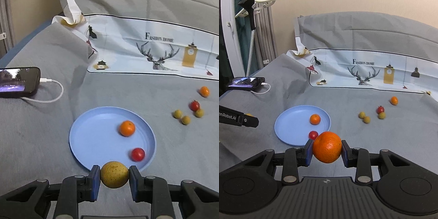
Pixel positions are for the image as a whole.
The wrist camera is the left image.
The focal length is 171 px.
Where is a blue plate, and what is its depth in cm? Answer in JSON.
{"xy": [95, 133], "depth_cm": 40.3}
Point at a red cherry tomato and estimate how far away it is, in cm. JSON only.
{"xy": [138, 154], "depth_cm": 36.3}
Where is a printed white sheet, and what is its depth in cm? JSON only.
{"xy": [166, 50], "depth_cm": 64.8}
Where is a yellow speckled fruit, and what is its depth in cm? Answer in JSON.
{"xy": [115, 174], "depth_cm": 13.1}
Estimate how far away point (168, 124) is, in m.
0.466
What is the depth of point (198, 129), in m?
0.466
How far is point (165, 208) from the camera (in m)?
0.068
